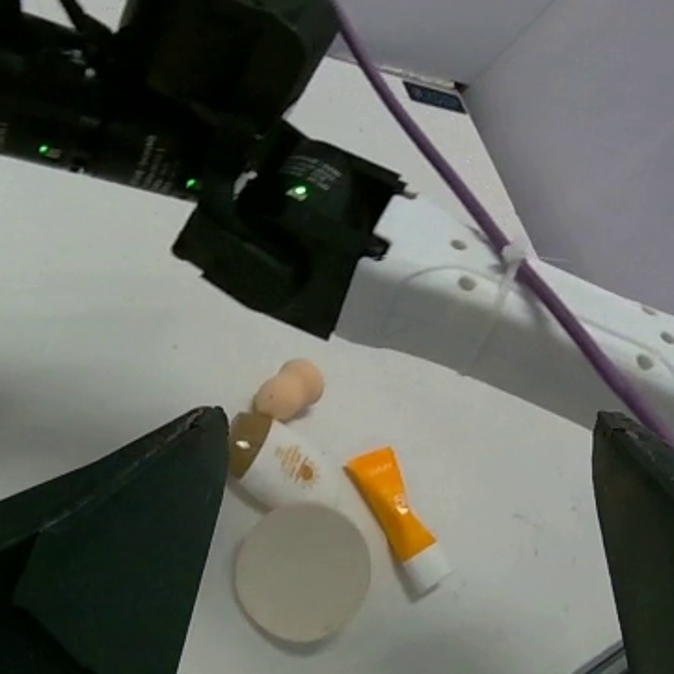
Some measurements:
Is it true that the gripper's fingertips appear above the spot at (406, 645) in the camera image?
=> yes
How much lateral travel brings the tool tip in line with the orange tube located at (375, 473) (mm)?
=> 42 left
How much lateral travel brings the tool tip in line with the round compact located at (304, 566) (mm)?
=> 79 left
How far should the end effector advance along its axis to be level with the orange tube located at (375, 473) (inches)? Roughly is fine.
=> 8
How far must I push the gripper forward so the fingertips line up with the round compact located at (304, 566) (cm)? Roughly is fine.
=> 11
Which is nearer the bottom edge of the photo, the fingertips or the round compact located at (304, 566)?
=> the round compact located at (304, 566)
